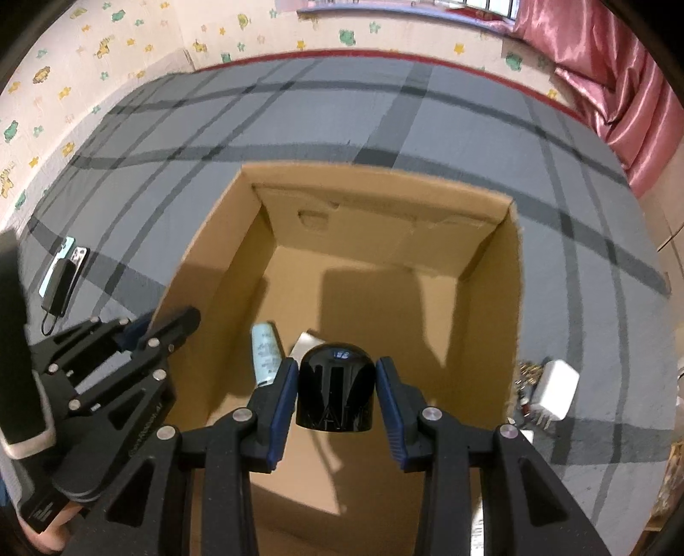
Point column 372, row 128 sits thirty-eight centimetres from the camera.
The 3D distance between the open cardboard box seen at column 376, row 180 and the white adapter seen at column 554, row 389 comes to twenty-five centimetres.
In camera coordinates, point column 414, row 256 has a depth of twenty-four centimetres.
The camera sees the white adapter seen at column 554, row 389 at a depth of eighteen centimetres.
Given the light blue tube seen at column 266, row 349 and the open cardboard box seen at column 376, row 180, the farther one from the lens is the light blue tube.
